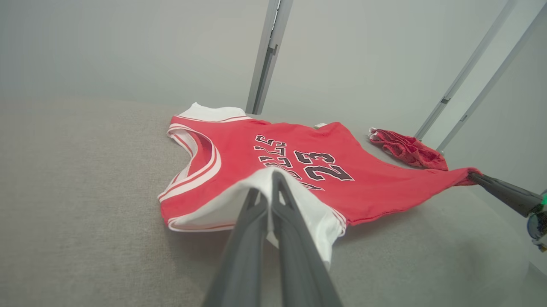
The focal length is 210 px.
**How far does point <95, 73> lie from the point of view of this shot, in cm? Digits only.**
56.9

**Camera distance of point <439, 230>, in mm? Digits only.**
346

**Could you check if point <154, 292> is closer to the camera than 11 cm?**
no

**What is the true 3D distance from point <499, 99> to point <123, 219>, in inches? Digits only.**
56.8

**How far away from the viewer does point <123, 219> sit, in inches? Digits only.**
7.9

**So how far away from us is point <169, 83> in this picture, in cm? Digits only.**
65.1

